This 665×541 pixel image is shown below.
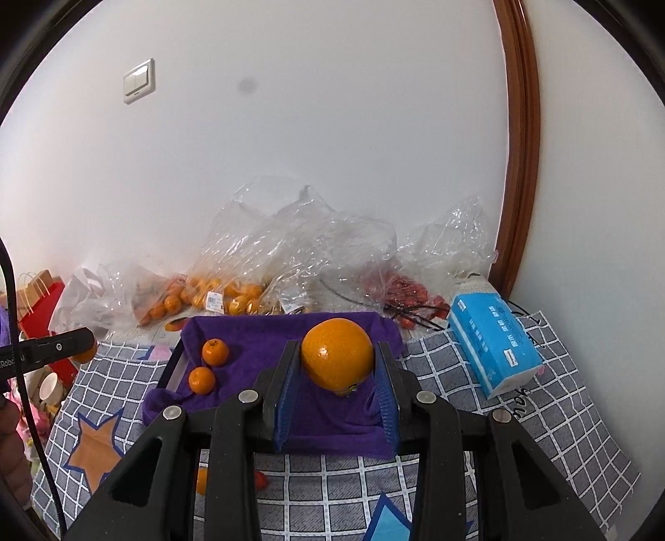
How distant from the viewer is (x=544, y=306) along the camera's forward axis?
0.421m

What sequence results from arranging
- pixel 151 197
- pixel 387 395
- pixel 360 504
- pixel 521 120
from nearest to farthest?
pixel 387 395, pixel 360 504, pixel 521 120, pixel 151 197

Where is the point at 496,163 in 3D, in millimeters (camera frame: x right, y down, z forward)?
(344, -260, 435)

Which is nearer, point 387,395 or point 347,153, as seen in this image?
point 387,395

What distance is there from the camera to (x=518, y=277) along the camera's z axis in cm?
51.6

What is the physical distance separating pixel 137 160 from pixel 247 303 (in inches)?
16.06

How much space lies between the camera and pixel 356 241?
36.0 cm

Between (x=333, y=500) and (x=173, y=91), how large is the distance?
69.3cm

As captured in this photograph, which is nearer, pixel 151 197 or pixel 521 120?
pixel 521 120

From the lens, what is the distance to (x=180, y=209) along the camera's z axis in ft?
1.498

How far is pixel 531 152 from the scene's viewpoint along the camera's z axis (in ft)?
1.201

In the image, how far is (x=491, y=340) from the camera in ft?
0.942

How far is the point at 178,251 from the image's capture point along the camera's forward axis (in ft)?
1.666

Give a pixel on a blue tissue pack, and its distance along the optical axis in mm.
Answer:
(495, 341), 285 mm

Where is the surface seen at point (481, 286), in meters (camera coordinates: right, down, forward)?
(0.311, 0.007, 0.495)

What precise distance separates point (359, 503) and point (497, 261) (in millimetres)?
583

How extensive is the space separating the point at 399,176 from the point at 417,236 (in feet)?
0.418

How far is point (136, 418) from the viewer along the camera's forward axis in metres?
0.256
